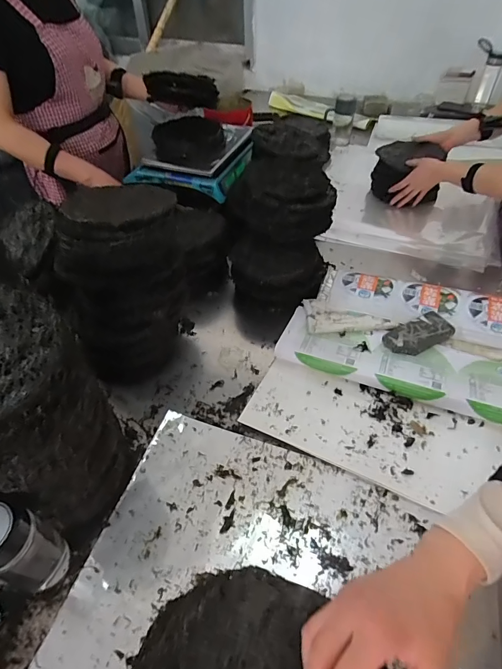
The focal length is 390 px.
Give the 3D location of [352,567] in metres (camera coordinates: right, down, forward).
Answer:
(0.144, 0.333, 0.556)

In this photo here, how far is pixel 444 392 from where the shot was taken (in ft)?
2.339

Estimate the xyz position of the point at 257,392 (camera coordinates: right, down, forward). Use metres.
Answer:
(0.012, 0.113, 0.762)

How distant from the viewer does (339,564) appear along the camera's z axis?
22.03 inches

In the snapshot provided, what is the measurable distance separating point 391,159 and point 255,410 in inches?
35.96

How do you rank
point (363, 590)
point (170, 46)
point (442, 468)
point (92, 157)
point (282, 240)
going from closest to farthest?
point (363, 590)
point (442, 468)
point (282, 240)
point (92, 157)
point (170, 46)

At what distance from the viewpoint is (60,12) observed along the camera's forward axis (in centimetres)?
96.4

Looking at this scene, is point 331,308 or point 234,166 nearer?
point 331,308

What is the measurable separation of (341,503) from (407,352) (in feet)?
1.103

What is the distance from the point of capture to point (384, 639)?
273 millimetres

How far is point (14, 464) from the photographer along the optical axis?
16.71 inches

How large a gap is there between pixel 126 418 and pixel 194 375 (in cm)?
15.6

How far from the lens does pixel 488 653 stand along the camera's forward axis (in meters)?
0.496

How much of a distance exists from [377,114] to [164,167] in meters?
1.241

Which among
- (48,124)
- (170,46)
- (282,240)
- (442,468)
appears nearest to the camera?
(442,468)

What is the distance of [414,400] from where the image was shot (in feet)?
2.439

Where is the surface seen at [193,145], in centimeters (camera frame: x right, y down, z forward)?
(-17.0, -55.3, 114.3)

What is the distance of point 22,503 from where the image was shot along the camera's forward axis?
0.500 meters

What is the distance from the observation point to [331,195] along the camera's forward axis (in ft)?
2.974

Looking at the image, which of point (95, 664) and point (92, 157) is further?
point (92, 157)

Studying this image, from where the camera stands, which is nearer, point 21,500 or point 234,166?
point 21,500

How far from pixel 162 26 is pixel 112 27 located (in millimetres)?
389

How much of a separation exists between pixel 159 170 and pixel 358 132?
1.033 metres
